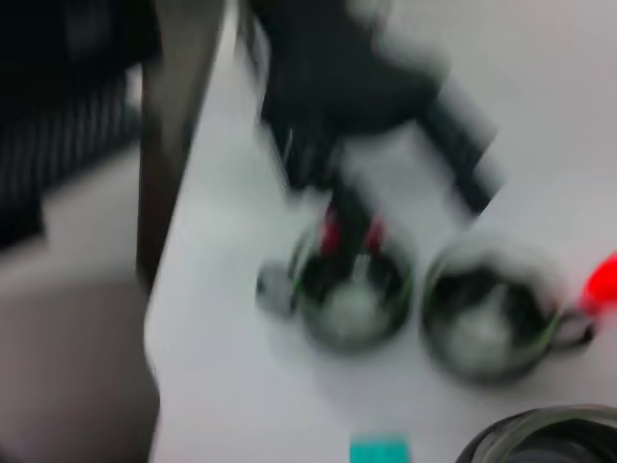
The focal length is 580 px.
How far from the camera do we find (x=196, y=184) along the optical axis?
506 millimetres

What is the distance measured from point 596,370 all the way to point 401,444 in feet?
0.428

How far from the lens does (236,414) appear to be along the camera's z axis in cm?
36.9

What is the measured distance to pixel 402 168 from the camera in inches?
19.46

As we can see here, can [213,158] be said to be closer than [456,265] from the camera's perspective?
No

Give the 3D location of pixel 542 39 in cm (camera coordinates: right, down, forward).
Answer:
(22.7, -19.4, 58.9)

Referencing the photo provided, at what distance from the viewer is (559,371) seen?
367 millimetres

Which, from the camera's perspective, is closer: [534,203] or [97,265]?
[534,203]

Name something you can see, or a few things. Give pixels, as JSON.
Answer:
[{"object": "teal block", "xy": [378, 450]}]

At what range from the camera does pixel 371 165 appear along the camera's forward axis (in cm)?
50.0

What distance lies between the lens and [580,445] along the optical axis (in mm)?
313

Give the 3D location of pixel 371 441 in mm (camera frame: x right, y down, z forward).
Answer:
(34, 124, 349)

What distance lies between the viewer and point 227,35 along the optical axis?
65.5 cm

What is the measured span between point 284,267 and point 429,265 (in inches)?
4.20

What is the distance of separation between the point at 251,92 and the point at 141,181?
0.285 meters

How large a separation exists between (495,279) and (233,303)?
182 millimetres

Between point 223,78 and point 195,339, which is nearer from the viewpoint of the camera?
point 195,339

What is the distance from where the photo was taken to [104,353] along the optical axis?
28.69 inches
